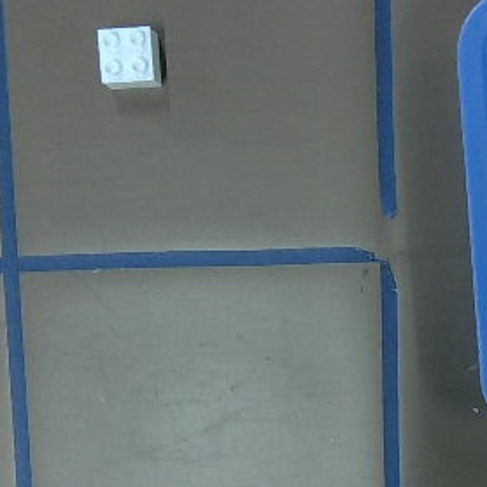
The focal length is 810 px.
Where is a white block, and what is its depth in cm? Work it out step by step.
Position in the image: (132, 48)
Endpoints: (127, 26), (131, 88)
Size in the image = √((131 − 127)² + (88 − 26)²) = 62 px
Physical size ≈ 3.6 cm
Distance from the camera = focal length × physical size ÷ size in the image = 810 × 3.6 ÷ 62 = 47.0 cm
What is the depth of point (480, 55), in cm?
47.3
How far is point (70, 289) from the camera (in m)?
0.52
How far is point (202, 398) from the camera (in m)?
0.53
